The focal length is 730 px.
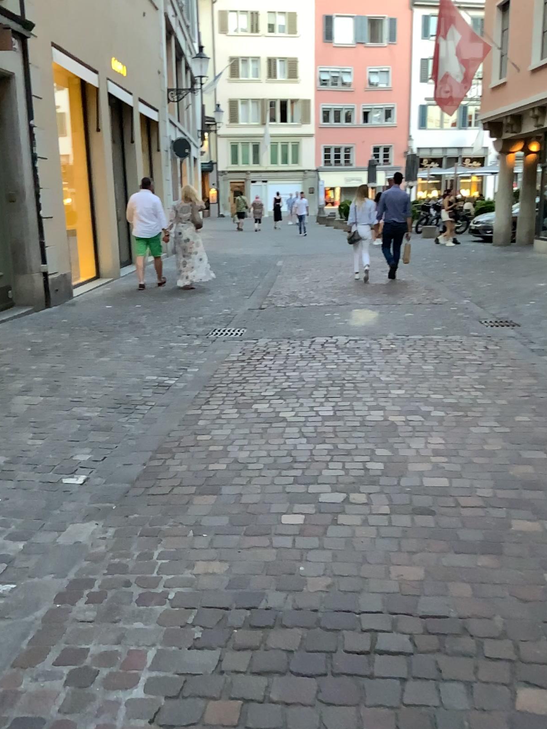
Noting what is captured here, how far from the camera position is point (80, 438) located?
13.6ft

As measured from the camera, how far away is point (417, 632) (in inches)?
86.2

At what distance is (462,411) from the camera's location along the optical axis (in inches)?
175

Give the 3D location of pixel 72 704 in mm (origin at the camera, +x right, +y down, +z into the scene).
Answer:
(-536, 912, 1936)

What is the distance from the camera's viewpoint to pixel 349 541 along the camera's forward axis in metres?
2.80

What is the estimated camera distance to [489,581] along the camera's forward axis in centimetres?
248

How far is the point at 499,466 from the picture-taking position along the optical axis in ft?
11.7

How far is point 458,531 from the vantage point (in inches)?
113

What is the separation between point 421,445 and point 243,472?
98 centimetres

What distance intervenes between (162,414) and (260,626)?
245 cm

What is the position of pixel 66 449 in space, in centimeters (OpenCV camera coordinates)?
(-113, 47, 397)

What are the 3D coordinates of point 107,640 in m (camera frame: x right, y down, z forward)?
(-0.51, 0.84, 2.21)

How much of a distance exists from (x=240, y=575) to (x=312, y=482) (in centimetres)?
91

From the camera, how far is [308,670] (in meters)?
2.03

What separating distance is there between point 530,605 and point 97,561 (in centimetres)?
153

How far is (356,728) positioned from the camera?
70.9 inches
